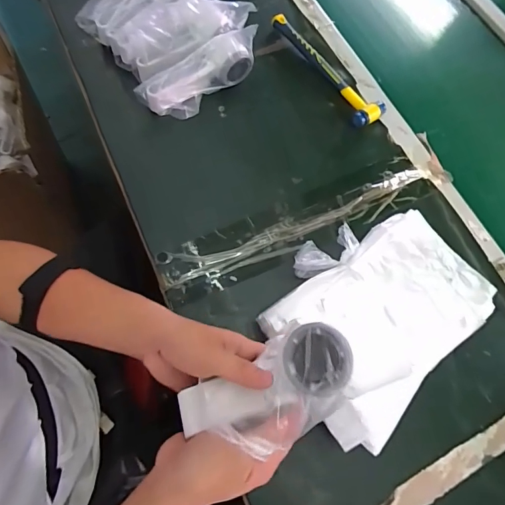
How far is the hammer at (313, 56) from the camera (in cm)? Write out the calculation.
Edges: (271, 23), (380, 118)
Actual size across the line of sight ≈ 23.5 cm
Size in pixels = √((380 − 271)² + (118 − 23)²) = 145 px
Focal length ≈ 390 px
Depth = focal length × actual size ÷ size in pixels = 390 × 23.5 ÷ 145 = 63.2 cm
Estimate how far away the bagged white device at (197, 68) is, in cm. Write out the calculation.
Edges: (139, 100), (257, 26)
Actual size across the line of sight ≈ 20.6 cm
Size in pixels = √((257 − 139)² + (100 − 26)²) = 139 px
Depth = focal length × actual size ÷ size in pixels = 390 × 20.6 ÷ 139 = 57.8 cm
